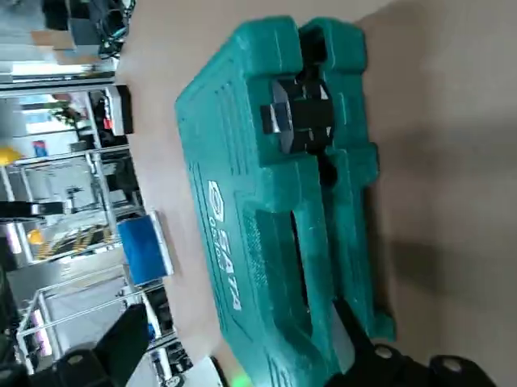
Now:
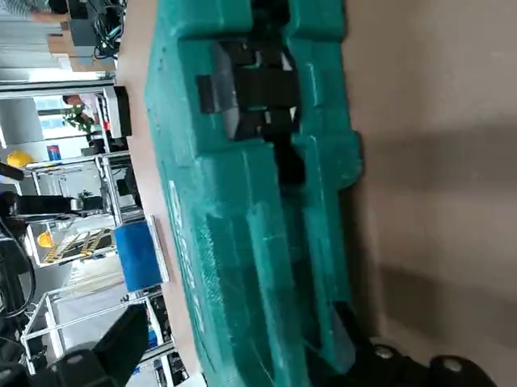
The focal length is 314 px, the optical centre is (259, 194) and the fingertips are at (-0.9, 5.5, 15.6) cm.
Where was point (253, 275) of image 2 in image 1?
[295, 257]
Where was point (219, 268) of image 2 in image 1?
[264, 253]
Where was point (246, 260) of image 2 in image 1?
[286, 246]
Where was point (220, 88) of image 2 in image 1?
[278, 115]
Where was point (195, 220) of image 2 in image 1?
[244, 215]
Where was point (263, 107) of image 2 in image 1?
[309, 128]
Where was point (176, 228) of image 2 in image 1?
[210, 222]
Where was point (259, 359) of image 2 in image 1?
[296, 323]
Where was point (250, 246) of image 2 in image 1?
[294, 234]
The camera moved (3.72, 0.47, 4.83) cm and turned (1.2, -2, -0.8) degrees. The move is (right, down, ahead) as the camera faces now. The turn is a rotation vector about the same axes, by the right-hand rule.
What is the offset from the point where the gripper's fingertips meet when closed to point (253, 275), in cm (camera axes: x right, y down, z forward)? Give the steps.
Same point in image 1: (295, 257)
Lens distortion: small
Without the rotation = (295, 257) rotated by (-1.2, 2, 0.8) degrees = (305, 265)
Disparity in x = 305 - 253 = 52 px
Pixels from centre = 305 - 259 = 46 px
Depth = (focal length · move right - pixels from centre · move ahead) / disparity = (314 · 3.72 - 46 · 4.83) / 52 = (1168.08 - 222.18) / 52 = 945.9 / 52 = 18.2 cm
Right of the camera = (x - centre x) · depth / focal length = (253 - 259) · 18.2 / 314 = -0.3 cm
Down from the camera = (y - centre y) · depth / focal length = (275 - 194) · 18.2 / 314 = 4.7 cm
From the fingertips = (right, down, depth) - fingertips = (-0.3, 4.7, 18.2) - (-0.9, 5.5, 15.6) = (0.6, -0.8, 2.6) cm
Between the fingers? no
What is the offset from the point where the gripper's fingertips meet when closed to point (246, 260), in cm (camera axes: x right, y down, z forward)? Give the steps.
Same point in image 1: (286, 246)
Lens distortion: small
Without the rotation = (286, 246) rotated by (-1.2, 2, 0.8) degrees = (296, 253)
Disparity in x = 296 - 246 = 50 px
Pixels from centre = 296 - 259 = 37 px
Depth = (focal length · move right - pixels from centre · move ahead) / disparity = (314 · 3.72 - 37 · 4.83) / 50 = (1168.08 - 178.71) / 50 = 989.37 / 50 = 19.8 cm
Right of the camera = (x - centre x) · depth / focal length = (246 - 259) · 19.8 / 314 = -0.8 cm
Down from the camera = (y - centre y) · depth / focal length = (260 - 194) · 19.8 / 314 = 4.2 cm
From the fingertips = (right, down, depth) - fingertips = (-0.8, 4.2, 19.8) - (-0.9, 5.5, 15.6) = (0.1, -1.3, 4.2) cm
Between the fingers? no
